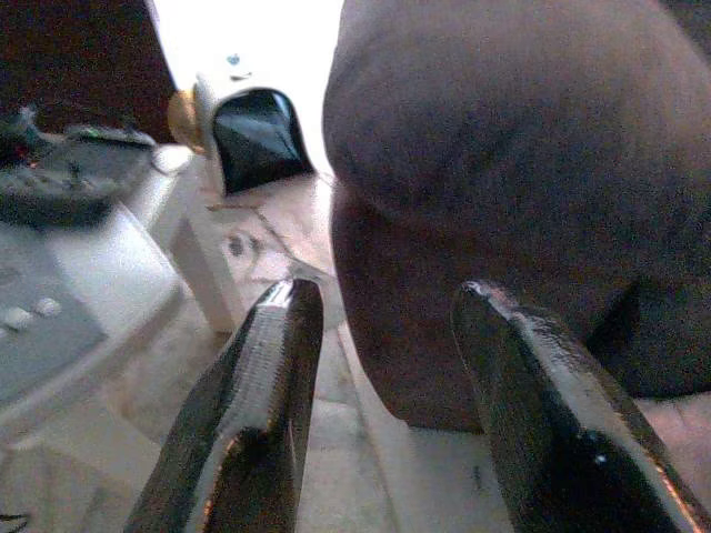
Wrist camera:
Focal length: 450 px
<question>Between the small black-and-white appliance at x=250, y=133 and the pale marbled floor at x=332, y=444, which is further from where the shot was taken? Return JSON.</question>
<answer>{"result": "small black-and-white appliance"}</answer>
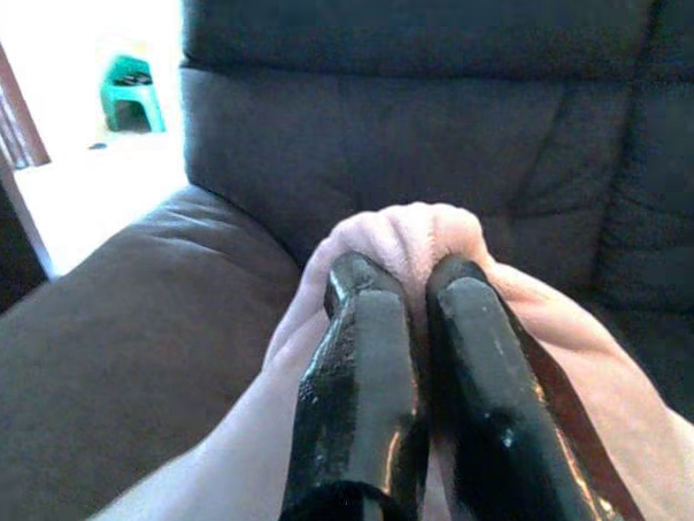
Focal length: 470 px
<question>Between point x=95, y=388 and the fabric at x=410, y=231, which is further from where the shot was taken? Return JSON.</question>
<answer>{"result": "point x=95, y=388"}</answer>
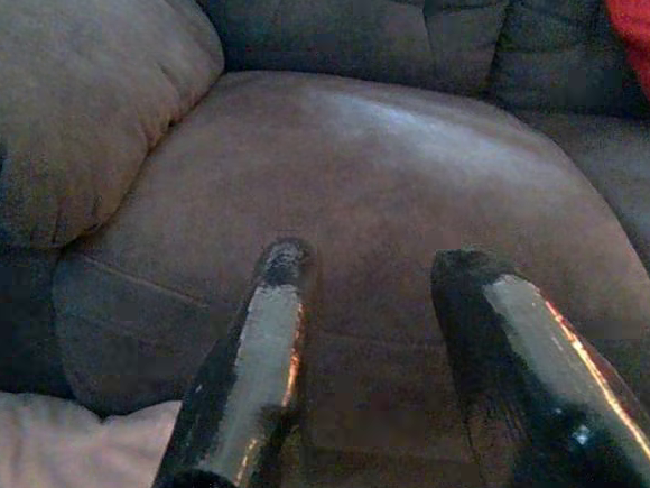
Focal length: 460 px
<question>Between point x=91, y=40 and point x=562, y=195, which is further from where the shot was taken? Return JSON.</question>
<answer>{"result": "point x=562, y=195"}</answer>
